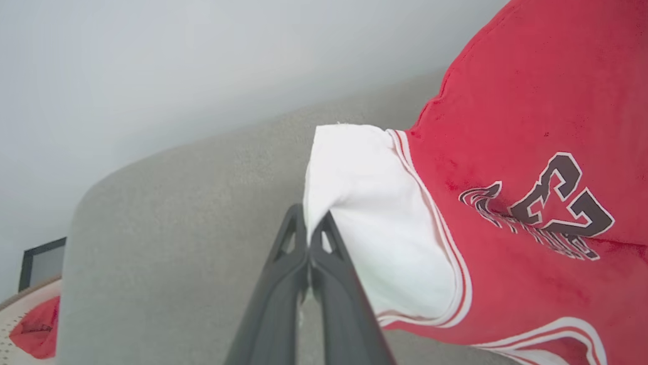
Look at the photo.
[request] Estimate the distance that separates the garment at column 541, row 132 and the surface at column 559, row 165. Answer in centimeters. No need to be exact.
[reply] approx. 4 centimetres
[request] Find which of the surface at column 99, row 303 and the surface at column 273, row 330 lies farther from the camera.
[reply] the surface at column 99, row 303
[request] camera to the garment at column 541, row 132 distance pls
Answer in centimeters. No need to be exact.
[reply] approx. 29 centimetres
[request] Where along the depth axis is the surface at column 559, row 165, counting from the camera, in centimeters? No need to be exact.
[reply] approx. 29 centimetres
